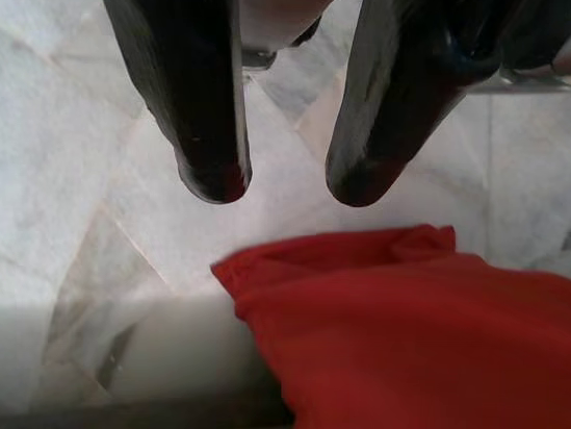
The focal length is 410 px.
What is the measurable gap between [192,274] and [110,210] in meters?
0.15

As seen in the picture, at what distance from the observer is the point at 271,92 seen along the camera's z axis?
0.62 meters

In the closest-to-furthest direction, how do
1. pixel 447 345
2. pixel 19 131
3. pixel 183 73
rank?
pixel 183 73, pixel 447 345, pixel 19 131

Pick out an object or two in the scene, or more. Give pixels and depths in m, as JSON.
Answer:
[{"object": "pillow", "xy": [417, 333], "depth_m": 0.256}]

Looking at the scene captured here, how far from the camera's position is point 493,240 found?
711mm

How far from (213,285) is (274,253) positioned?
10.5 cm

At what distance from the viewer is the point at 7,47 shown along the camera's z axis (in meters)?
0.55

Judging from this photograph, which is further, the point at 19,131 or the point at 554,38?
the point at 19,131

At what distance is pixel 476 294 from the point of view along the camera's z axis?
0.27 meters

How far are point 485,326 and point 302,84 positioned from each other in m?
0.48

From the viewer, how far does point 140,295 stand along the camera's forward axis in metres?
0.60

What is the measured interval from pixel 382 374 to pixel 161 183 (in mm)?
452

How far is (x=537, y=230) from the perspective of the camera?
0.73 meters

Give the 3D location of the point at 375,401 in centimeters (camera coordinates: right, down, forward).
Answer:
(5.0, 10.3, 22.5)

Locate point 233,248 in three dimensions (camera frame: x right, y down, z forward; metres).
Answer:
(-0.078, 0.051, 0.623)

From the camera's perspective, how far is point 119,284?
1.956ft

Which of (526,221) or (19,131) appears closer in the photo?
(19,131)

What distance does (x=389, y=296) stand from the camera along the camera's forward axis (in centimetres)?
30.6
